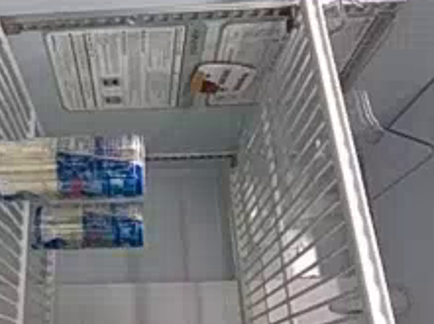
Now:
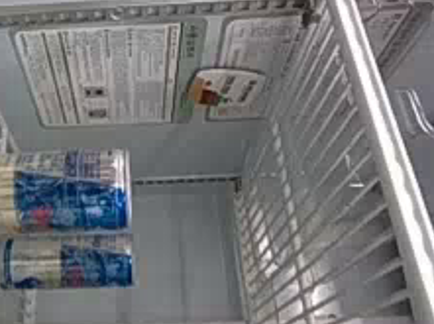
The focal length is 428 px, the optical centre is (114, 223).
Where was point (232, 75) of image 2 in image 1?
[228, 69]
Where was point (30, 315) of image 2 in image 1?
[50, 274]
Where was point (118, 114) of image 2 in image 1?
[131, 100]
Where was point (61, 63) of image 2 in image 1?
[84, 59]
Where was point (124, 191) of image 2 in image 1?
[141, 167]
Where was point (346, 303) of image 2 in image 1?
[325, 265]
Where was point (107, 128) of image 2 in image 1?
[121, 112]
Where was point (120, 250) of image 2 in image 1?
[132, 216]
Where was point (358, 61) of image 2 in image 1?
[322, 67]
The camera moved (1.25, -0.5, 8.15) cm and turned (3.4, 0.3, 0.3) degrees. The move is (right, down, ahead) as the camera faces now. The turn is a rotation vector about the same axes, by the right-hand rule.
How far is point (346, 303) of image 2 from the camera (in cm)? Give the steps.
Match in image 1: (325, 265)
Lens distortion: small
Corrected for the turn = (325, 265) rotated by (-3.4, -0.3, -0.3) degrees = (324, 290)
Disparity in x = 324 − 346 = -22 px
Pixels from centre = 324 − 114 = 210 px
Depth = (focal length × move right − pixels from centre × move ahead) ÷ disparity = (428 × 1.25 − 210 × 8.15) ÷ (-22) = (535 − 1711.5) ÷ (-22) = -1176.5 ÷ (-22) = 53.5 cm
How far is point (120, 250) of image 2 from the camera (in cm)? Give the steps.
Match in image 1: (132, 216)
Lens distortion: small
Corrected for the turn = (132, 216) rotated by (-3.4, -0.3, -0.3) degrees = (130, 241)
Disparity in x = 130 − 120 = 10 px
Pixels from centre = 130 − 114 = 16 px
Depth = (focal length × move right − pixels from centre × move ahead) ÷ disparity = (428 × 1.25 − 16 × 8.15) ÷ 10 = (535 − 130.4) ÷ 10 = 404.6 ÷ 10 = 40.5 cm
